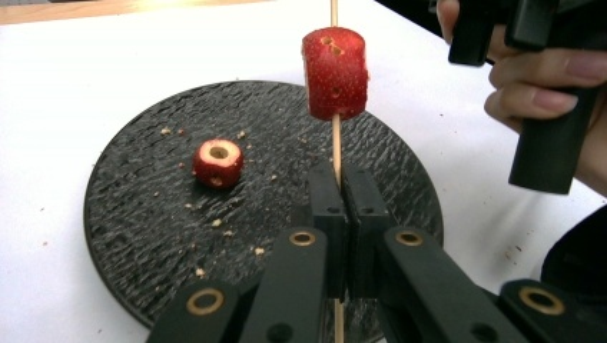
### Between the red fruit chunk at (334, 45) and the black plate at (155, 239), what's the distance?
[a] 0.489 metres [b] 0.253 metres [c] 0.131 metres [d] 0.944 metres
[c] 0.131 metres

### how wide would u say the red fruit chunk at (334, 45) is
0.017 metres.

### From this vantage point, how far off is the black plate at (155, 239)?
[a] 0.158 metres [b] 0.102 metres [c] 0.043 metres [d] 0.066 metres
[a] 0.158 metres

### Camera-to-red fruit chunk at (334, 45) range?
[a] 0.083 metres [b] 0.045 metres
[a] 0.083 metres

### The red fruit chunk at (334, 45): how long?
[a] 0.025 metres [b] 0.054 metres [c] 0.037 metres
[a] 0.025 metres

